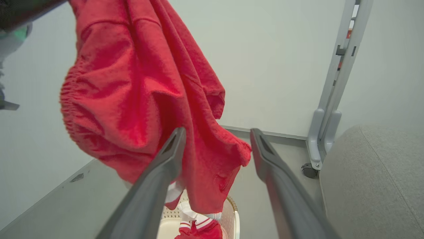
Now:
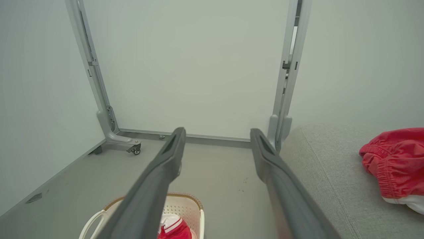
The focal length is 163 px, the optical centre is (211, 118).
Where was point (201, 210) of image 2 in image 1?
[235, 211]
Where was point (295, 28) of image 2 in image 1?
[356, 6]
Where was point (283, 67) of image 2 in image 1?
[337, 53]
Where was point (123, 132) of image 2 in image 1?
hidden
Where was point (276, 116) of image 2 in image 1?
[322, 110]
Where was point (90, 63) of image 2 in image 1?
hidden
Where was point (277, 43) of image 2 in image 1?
[331, 24]
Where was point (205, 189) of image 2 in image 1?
[237, 185]
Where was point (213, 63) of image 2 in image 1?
[251, 50]
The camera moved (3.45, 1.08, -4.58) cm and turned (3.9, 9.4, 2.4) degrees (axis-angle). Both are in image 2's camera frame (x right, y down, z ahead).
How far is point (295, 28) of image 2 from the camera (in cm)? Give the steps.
Same point in image 1: (356, 6)
Lens distortion: too large to triangulate
Depth ≈ 67.3 cm
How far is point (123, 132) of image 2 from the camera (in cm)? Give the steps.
Same point in image 1: hidden, so can't triangulate
Depth ≈ 107.5 cm
